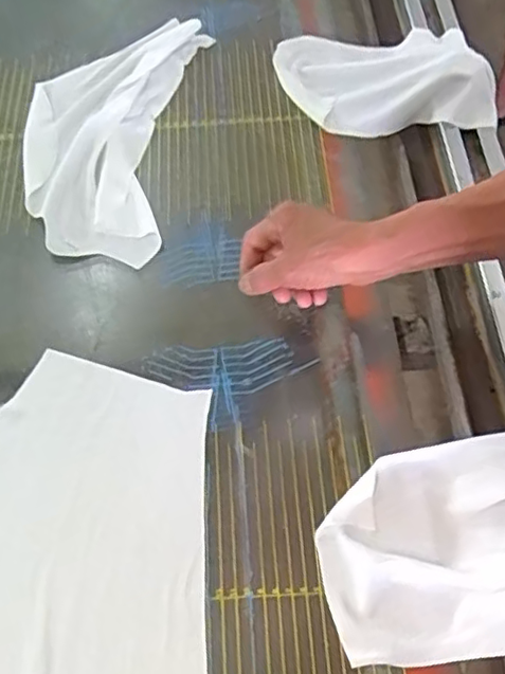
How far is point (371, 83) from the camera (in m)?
0.636
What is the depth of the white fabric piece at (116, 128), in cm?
67.2
